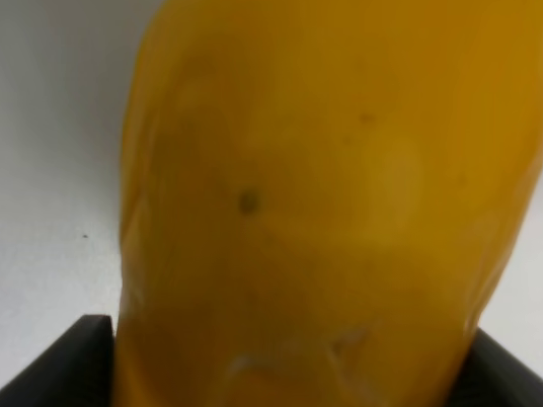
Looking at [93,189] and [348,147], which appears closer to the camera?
[348,147]

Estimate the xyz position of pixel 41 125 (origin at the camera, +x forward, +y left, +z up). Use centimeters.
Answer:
(12.2, 4.6, 1.6)

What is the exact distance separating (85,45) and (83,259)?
4.6cm

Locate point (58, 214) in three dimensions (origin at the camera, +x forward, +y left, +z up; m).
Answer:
(0.129, 0.045, -0.002)

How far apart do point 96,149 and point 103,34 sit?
23 mm

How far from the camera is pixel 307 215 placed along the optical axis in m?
0.081

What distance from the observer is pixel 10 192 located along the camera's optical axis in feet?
0.417

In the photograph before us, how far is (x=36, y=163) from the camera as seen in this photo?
12.5cm

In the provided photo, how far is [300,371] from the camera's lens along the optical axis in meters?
0.084

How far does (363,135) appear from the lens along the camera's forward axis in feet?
0.267

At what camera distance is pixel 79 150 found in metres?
0.124

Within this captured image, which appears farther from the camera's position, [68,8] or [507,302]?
[507,302]

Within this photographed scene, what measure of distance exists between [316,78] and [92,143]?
0.196 ft

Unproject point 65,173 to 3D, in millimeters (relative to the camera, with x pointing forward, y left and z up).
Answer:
(126, 43, 6)

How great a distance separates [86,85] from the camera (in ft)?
0.389

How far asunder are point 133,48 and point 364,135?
0.058 m

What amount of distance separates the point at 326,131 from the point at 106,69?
5.6 cm

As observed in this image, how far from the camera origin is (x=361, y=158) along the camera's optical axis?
0.267 ft

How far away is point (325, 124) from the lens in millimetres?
81

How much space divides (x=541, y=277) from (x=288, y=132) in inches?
3.75

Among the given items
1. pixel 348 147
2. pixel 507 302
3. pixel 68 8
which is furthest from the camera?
pixel 507 302

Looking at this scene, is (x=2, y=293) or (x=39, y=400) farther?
(x=2, y=293)

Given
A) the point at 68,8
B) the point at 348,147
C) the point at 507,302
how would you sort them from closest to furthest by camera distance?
the point at 348,147, the point at 68,8, the point at 507,302
